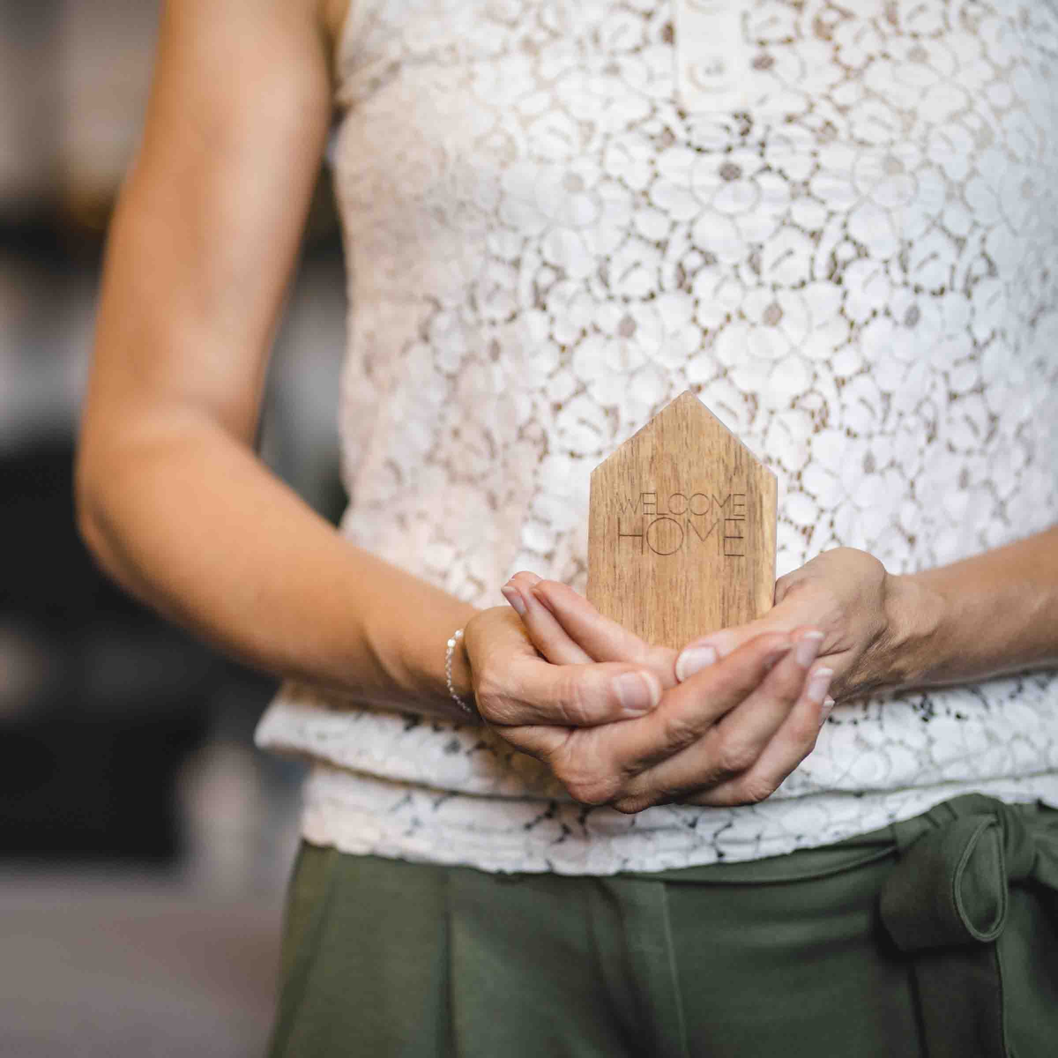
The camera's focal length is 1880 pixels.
How far do you reckon the silver beaded bracelet at pixel (448, 672) is from the wooden house figurine at pixel (683, 529)? [metres] Answer: approximately 0.132 m
If you measured straight from pixel (230, 177) to pixel (390, 343) with a ruler, what would you get? [metres] Answer: approximately 0.127 m
Range to pixel (390, 343)? [metres] Answer: approximately 1.006 m
how far apart pixel (553, 183) and pixel (603, 156)
[metres] Answer: approximately 0.028 m
Ranking the silver beaded bracelet and pixel (230, 177) by distance from the camera, which comes out farther? Answer: pixel (230, 177)
